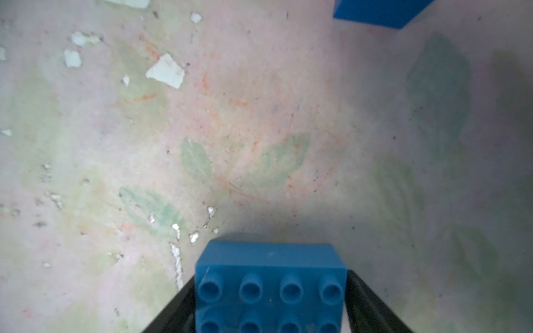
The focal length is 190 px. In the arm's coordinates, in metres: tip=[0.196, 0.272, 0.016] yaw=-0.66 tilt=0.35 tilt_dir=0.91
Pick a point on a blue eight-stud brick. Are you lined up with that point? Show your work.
Blue eight-stud brick: pixel (270, 276)
Where the gripper would land: (270, 279)
Offset right in the image ≈ 0.000 m
Offset up in the image ≈ 0.013 m
Image right, in the arm's axes = (cos(yaw), sin(yaw)) = (cos(-0.66), sin(-0.66)) = (0.790, -0.613)
Image up, in the arm's axes = (-sin(yaw), cos(yaw)) = (0.613, 0.790)
Move = offset right × image right + offset up × image up = 0.000 × (0.790, -0.613) + 0.013 × (0.613, 0.790) = (0.008, 0.010) m
New position = tip + move = (0.196, 0.272) + (0.008, 0.010) = (0.204, 0.282) m
Length of the move = √(0.008² + 0.010²) = 0.013 m
Lined up (within 0.02 m)? 0.013 < 0.02, so yes
